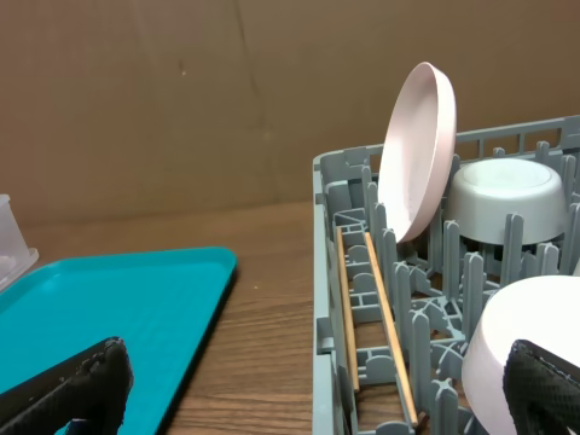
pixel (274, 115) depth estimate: 60 cm
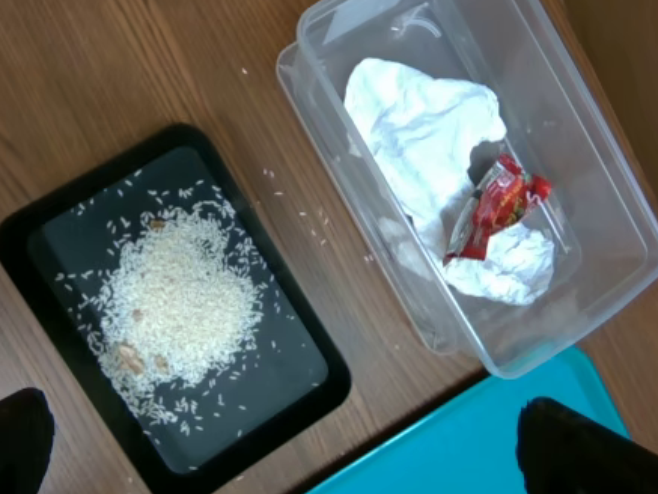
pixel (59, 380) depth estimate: 39 cm
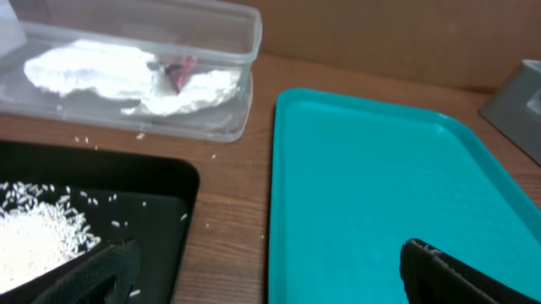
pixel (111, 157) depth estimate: 22 cm
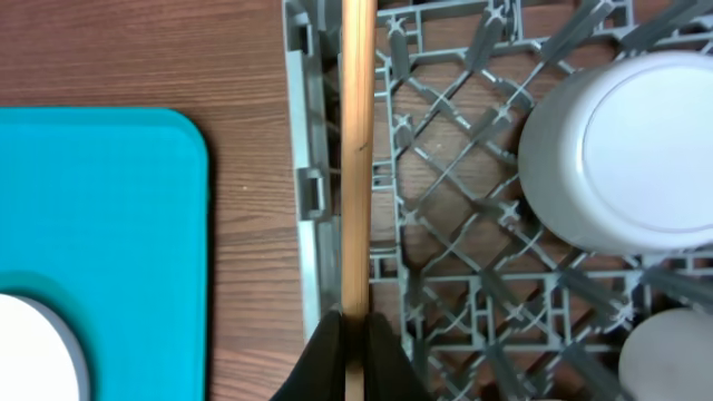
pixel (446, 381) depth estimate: 27 cm
